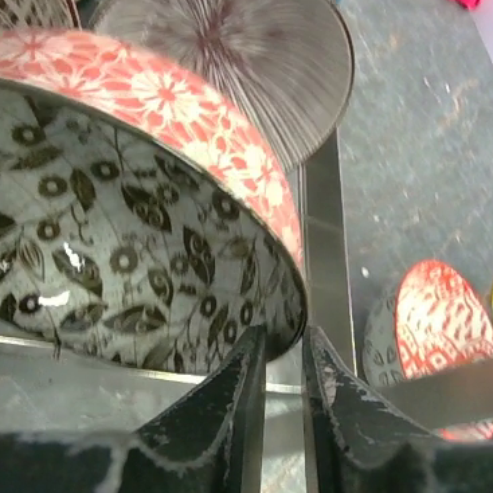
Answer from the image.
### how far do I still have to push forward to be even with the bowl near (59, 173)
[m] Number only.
0.032

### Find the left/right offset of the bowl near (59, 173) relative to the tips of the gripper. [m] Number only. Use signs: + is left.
0.061

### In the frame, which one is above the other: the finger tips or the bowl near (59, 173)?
the bowl near (59, 173)

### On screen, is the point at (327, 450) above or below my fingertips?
below

